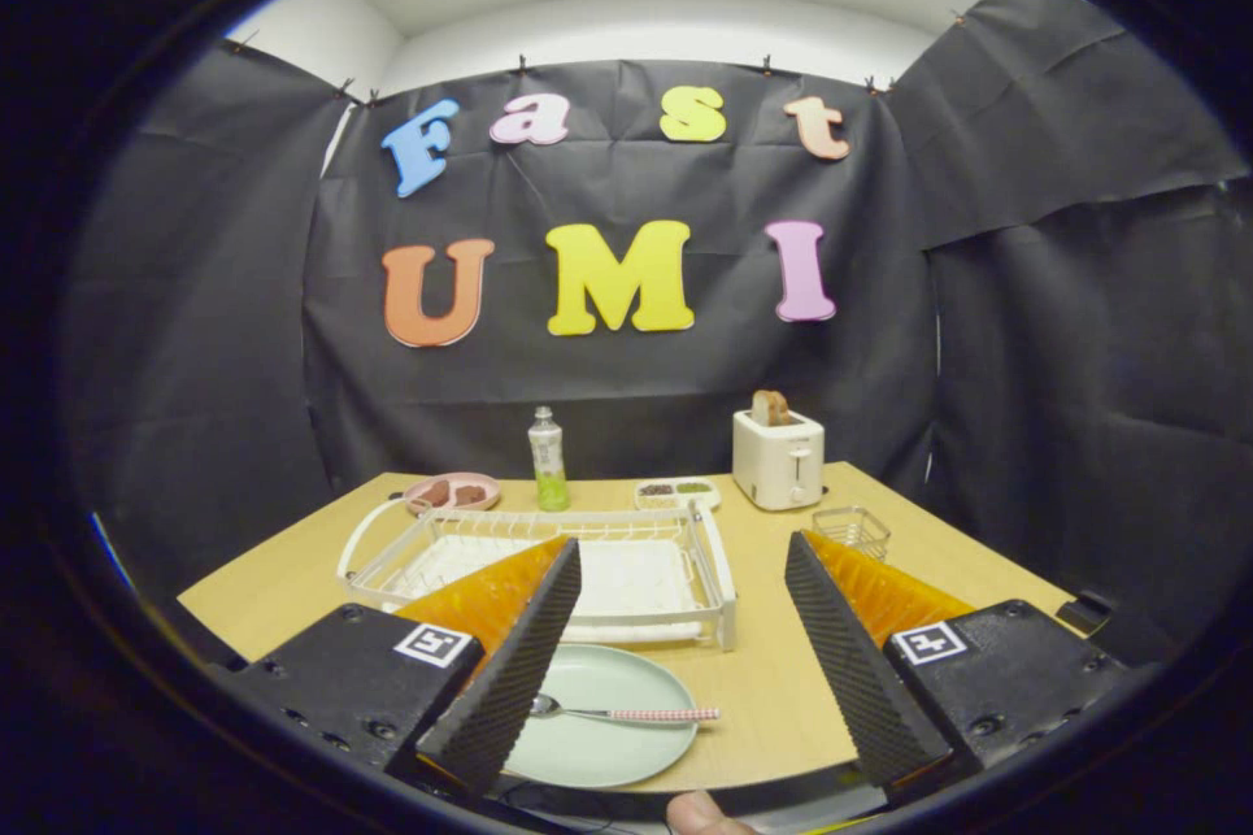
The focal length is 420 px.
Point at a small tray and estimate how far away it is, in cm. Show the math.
Pixel: (660, 492)
Edge pixels: (634, 492), (719, 492)
Apparent size = 719 - 634 = 85 px
True size ≈ 16.3 cm
Depth = focal length * true size / apparent size = 420 * 16.3 / 85 = 80.5 cm
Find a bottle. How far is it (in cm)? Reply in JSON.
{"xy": [545, 434], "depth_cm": 70.4}
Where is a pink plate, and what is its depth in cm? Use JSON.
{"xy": [459, 479], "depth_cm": 77.8}
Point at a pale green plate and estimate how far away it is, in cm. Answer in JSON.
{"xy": [603, 681], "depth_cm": 26.1}
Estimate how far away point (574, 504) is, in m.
0.733
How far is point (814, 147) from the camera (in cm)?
100.8
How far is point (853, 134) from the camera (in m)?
1.016
